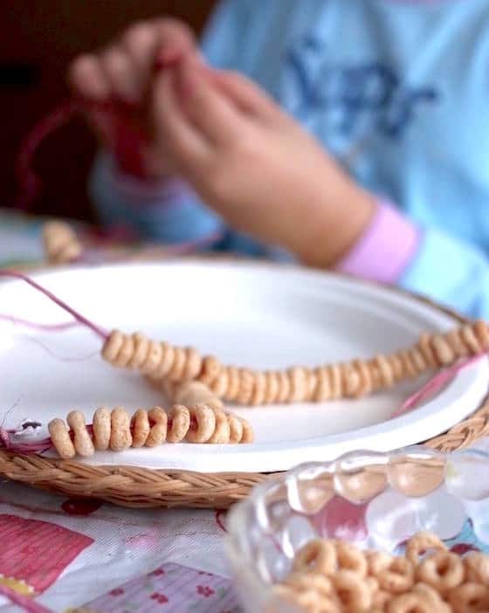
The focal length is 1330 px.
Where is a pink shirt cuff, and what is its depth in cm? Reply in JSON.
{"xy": [382, 247], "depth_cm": 72.4}
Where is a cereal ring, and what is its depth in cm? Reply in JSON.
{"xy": [441, 570], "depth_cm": 42.3}
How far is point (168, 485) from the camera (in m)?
0.455
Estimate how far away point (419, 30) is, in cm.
79.3
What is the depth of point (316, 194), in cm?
71.5
